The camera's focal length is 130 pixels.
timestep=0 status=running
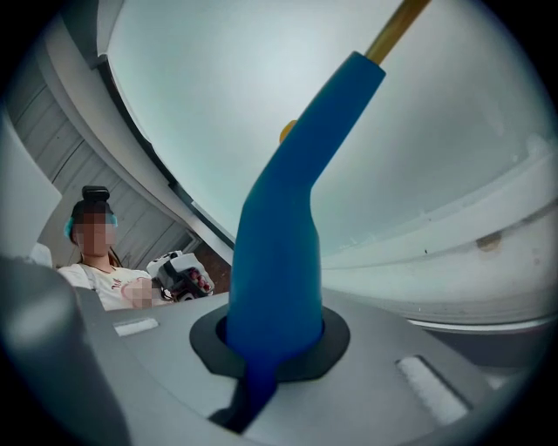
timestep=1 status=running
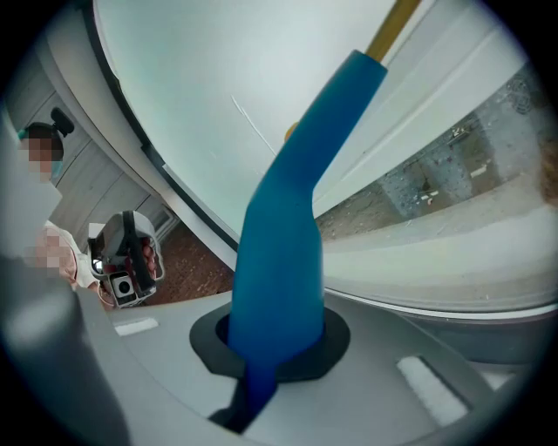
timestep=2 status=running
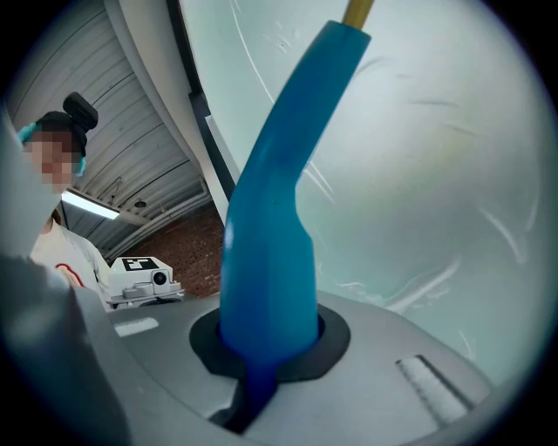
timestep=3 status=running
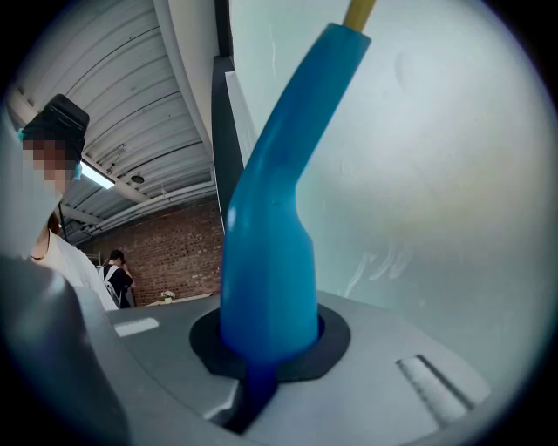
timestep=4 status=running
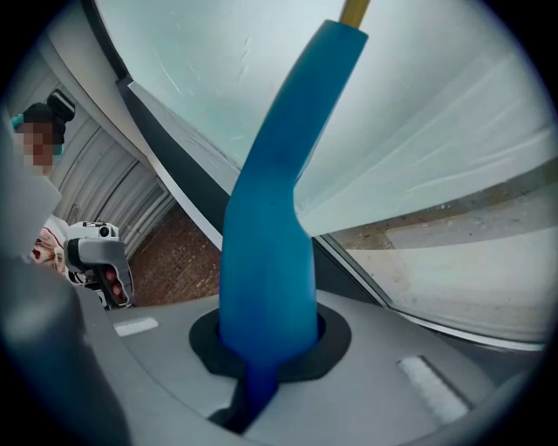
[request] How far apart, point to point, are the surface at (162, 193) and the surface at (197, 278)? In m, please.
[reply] Approx. 1.52 meters.
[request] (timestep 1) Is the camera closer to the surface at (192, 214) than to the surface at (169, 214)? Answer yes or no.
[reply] Yes.
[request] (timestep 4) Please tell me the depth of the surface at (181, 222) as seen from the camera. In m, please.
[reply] Approx. 2.07 meters.
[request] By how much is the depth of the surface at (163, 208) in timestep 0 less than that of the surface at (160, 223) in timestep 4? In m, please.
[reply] 0.26 meters.
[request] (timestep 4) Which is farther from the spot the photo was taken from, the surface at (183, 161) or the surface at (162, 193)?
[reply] The surface at (162, 193).
